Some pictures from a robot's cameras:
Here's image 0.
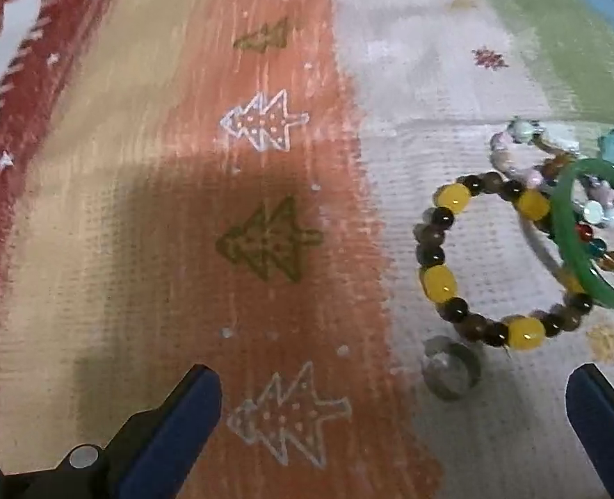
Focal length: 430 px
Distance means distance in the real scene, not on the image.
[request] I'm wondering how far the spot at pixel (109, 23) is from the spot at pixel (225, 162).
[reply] around 18.6 cm
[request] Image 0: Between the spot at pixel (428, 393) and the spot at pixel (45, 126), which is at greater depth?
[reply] the spot at pixel (45, 126)
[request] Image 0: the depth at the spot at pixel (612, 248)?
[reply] around 16.2 cm
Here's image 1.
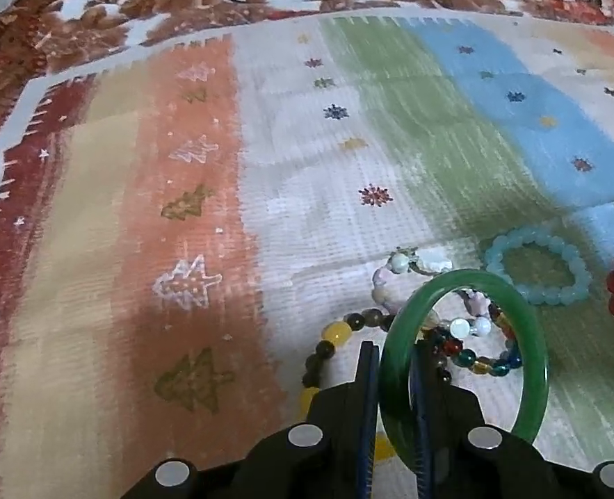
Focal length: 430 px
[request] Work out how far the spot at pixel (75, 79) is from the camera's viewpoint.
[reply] around 48.5 cm
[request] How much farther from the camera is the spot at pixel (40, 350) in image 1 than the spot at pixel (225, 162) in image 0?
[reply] 3.6 cm
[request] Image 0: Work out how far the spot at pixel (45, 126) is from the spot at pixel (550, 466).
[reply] around 30.9 cm
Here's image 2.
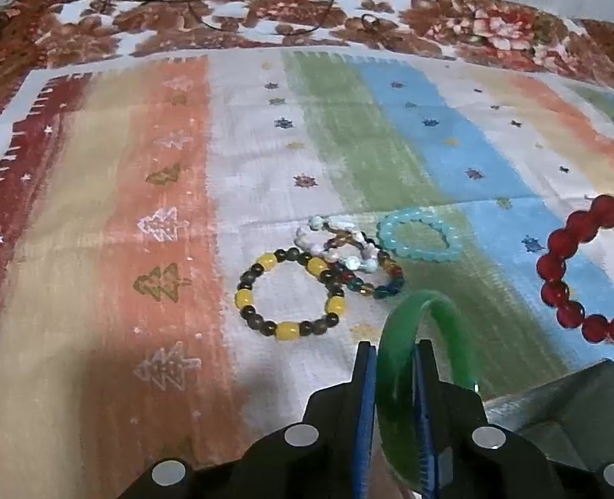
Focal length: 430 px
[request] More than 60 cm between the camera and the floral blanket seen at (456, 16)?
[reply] yes
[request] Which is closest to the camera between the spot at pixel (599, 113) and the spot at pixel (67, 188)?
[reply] the spot at pixel (67, 188)
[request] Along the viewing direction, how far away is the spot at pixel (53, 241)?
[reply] around 31.8 cm
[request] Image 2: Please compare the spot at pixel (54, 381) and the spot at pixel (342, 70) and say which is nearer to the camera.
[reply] the spot at pixel (54, 381)
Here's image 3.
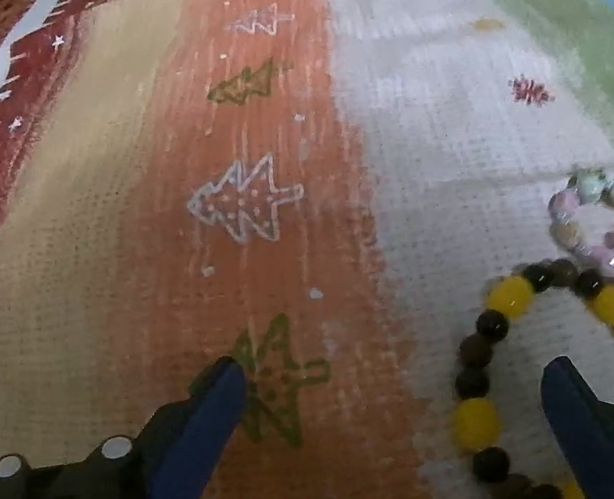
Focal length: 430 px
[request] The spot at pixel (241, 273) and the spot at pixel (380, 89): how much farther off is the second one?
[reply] around 4.0 cm
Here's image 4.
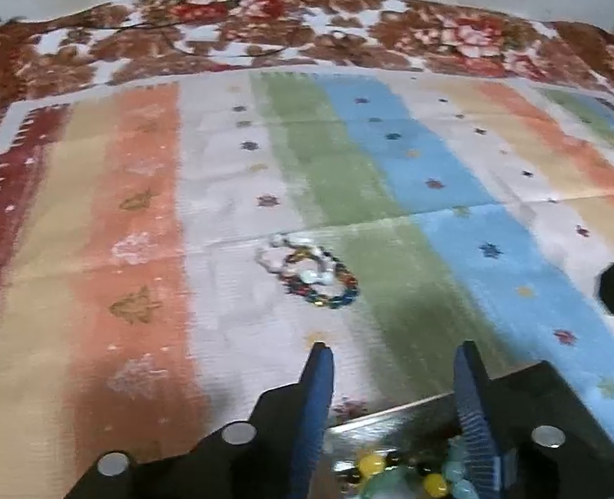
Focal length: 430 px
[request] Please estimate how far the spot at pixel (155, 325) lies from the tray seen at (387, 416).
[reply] around 18.9 cm
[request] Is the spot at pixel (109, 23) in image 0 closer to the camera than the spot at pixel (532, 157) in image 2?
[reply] yes
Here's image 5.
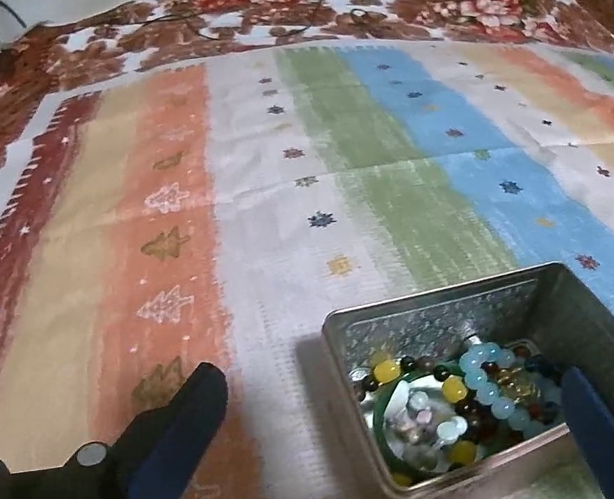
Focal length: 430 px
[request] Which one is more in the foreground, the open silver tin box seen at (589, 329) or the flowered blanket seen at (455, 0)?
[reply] the open silver tin box
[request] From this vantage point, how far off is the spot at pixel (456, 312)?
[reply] around 21.5 cm
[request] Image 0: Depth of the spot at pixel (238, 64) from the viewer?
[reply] around 22.5 cm
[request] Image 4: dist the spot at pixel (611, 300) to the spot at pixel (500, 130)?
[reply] around 56.8 cm
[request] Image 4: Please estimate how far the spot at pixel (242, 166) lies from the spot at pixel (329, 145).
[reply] around 11.9 cm
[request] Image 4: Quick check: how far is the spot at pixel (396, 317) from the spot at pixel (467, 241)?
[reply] around 13.0 cm
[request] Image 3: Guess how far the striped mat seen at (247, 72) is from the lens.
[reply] around 19.9 cm
